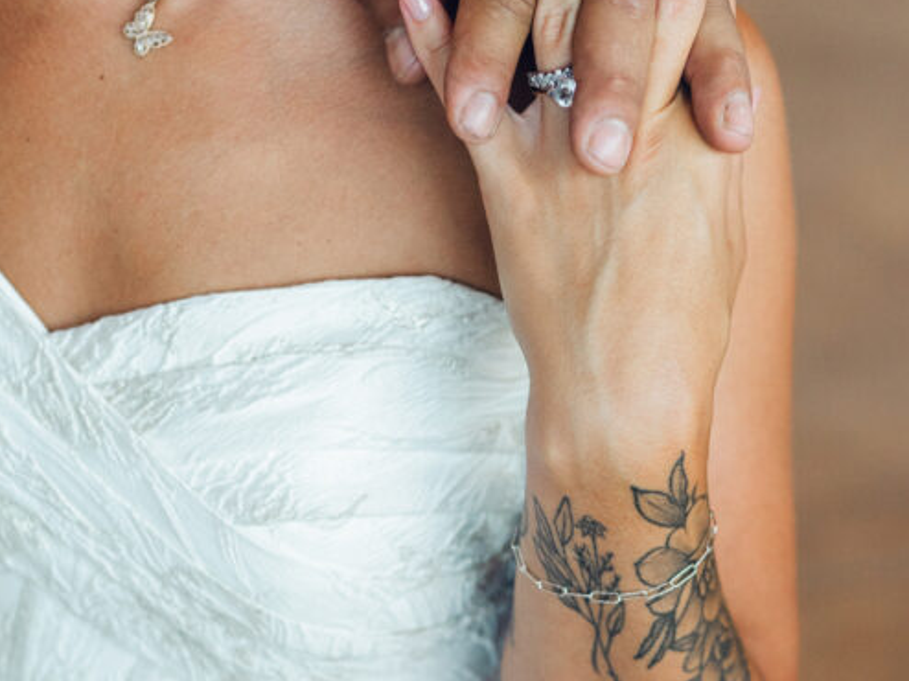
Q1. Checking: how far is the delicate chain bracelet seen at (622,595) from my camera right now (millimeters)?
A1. 843 mm

